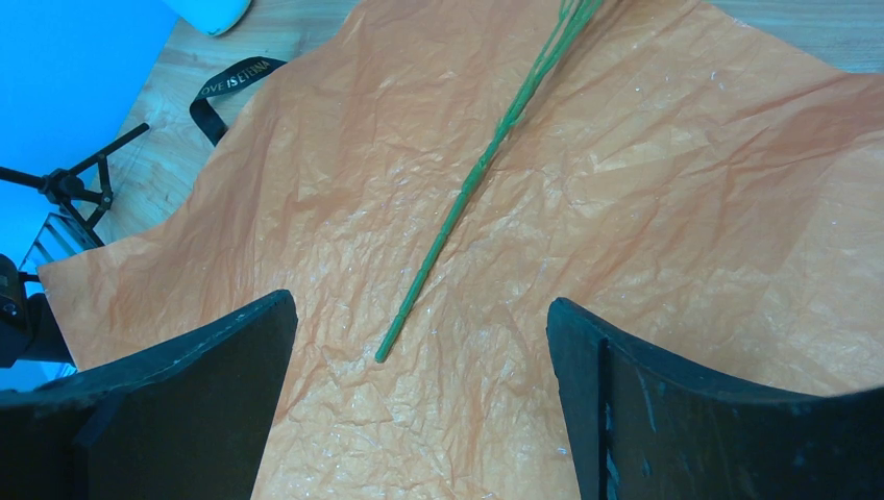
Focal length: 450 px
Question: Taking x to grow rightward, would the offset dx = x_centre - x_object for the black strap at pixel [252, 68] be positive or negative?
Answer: positive

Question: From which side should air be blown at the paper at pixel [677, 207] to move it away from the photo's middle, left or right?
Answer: left

